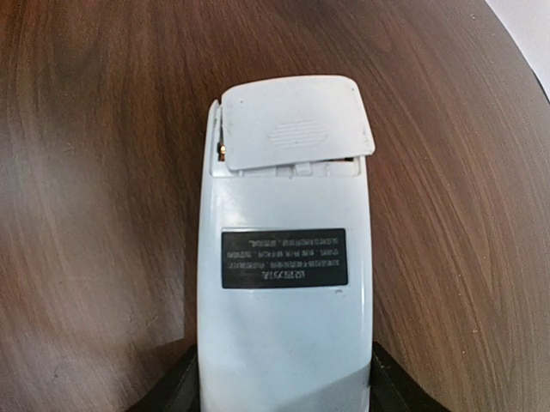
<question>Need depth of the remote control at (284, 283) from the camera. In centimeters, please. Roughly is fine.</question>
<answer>Estimated at 8 centimeters.</answer>
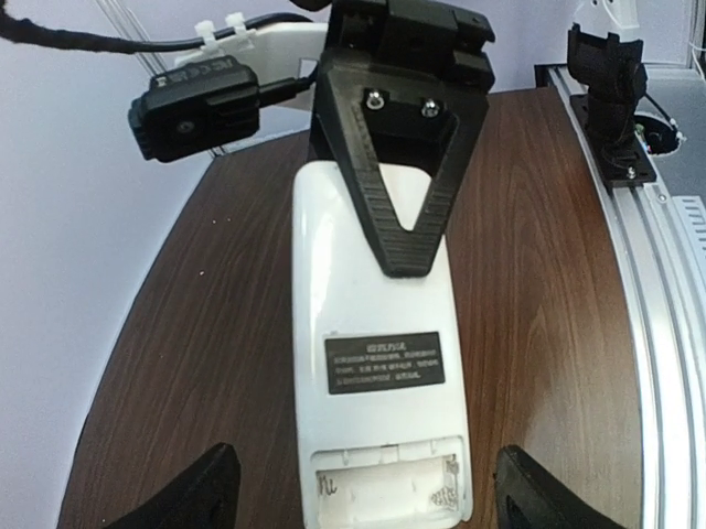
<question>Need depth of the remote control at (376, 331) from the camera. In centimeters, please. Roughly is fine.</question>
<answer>Estimated at 11 centimeters.</answer>
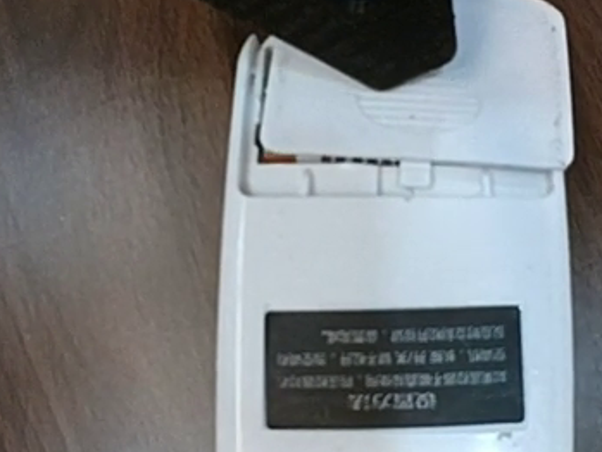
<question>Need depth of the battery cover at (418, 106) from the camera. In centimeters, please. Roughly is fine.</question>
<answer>Estimated at 9 centimeters.</answer>
